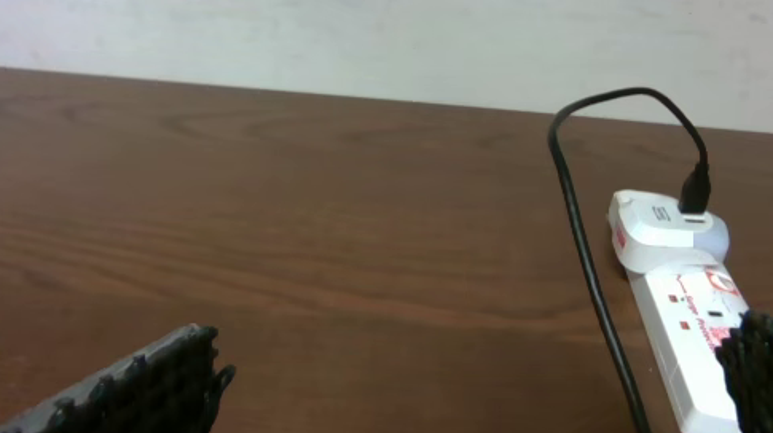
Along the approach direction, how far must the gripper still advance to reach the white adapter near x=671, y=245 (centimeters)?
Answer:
21.2 cm
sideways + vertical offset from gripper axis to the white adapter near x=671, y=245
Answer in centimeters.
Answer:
13.5 cm to the right and 10.4 cm down
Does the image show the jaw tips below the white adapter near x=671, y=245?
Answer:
yes
